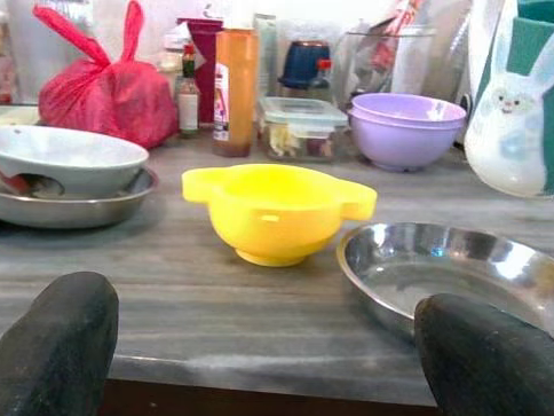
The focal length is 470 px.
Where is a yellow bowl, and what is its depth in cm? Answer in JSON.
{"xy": [276, 210], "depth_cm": 31.6}
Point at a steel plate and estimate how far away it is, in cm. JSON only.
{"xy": [473, 269], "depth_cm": 34.7}
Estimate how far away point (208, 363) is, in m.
0.27
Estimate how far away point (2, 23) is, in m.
0.74
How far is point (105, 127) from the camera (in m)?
0.58
